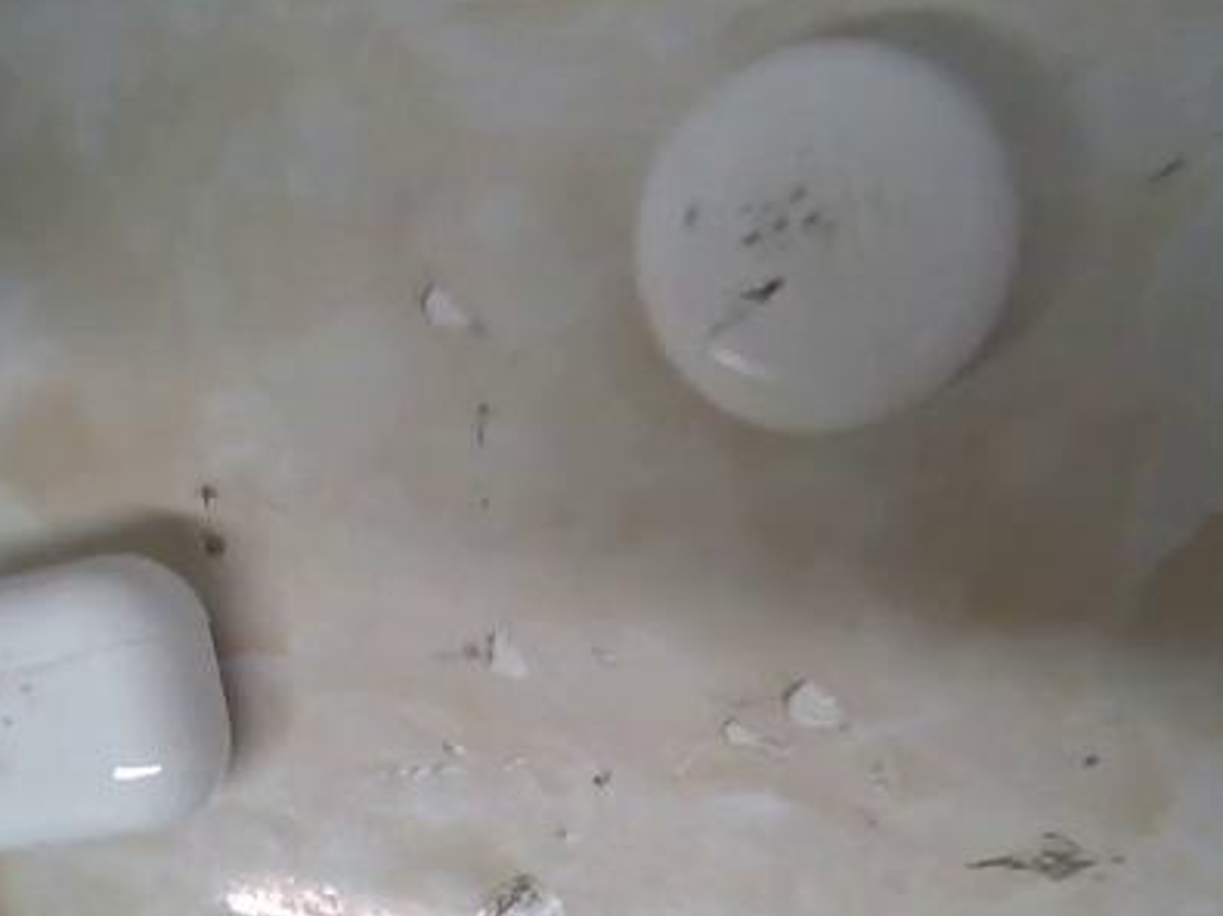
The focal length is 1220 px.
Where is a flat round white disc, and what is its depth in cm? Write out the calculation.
Location: (828, 227)
Edge pixels: (651, 325), (1006, 148)
Size in pixels = sqrt((1006 - 651)^2 + (325 - 148)^2) = 397 px
True size ≈ 4.9 cm
Distance from the camera = focal length * true size / size in pixels = 1220 * 4.9 / 397 = 15.1 cm
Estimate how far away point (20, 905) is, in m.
0.221
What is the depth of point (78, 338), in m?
0.205
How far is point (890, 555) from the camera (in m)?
0.173
